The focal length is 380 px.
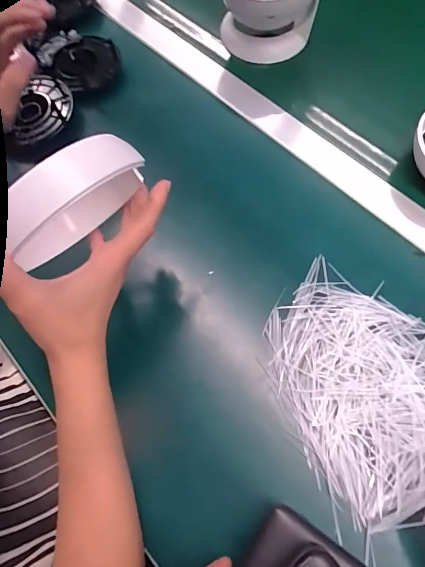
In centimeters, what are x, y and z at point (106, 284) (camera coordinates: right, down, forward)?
(-7.0, 0.1, 25.3)

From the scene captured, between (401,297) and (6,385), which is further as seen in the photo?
(6,385)

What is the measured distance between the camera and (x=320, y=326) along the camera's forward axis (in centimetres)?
33.9

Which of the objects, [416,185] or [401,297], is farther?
[416,185]

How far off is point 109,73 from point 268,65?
0.204m

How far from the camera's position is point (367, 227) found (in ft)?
1.273

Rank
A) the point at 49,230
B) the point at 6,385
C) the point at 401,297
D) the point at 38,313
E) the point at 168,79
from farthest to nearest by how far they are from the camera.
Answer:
1. the point at 168,79
2. the point at 6,385
3. the point at 401,297
4. the point at 49,230
5. the point at 38,313

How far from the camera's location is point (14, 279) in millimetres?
211

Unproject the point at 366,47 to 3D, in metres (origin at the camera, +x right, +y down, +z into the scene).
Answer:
(0.191, -0.293, 0.475)

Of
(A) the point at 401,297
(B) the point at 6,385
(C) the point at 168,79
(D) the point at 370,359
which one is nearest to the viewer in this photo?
(D) the point at 370,359

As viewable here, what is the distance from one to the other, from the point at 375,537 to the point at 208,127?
44.1 centimetres

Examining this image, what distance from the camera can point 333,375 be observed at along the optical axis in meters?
0.321

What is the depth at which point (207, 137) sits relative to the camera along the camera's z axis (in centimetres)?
47.6

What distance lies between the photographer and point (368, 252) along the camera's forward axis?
389 millimetres

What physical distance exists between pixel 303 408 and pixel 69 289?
0.205 meters

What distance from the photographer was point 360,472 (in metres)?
0.292

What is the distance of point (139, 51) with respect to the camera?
50.3 centimetres

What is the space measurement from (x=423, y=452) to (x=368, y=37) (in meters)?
0.448

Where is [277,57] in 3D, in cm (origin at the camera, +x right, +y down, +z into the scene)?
(8.2, -28.3, 48.1)

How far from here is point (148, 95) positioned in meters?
0.485

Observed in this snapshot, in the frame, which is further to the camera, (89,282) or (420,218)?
(420,218)

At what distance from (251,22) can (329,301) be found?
1.182ft

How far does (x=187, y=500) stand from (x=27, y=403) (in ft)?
0.664
